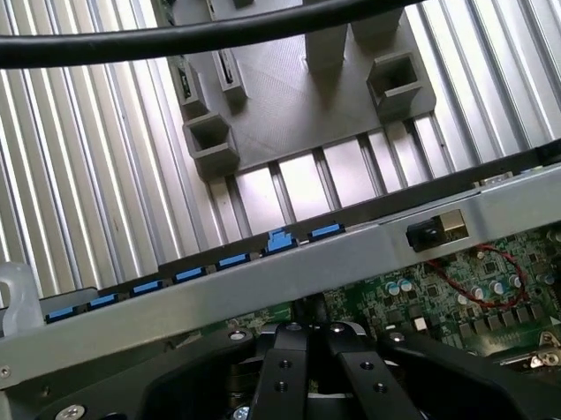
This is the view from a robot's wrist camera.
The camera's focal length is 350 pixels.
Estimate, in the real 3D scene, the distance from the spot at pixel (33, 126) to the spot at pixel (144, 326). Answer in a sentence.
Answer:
The 3D distance between the spot at pixel (33, 126) and the spot at pixel (144, 326) comes to 30.1 centimetres.
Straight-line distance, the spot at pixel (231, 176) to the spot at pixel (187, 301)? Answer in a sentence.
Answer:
The spot at pixel (231, 176) and the spot at pixel (187, 301) are 19.1 centimetres apart.
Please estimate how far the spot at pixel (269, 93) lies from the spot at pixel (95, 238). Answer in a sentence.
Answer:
The direct distance between the spot at pixel (269, 93) and the spot at pixel (95, 238) works out to 20.1 centimetres.
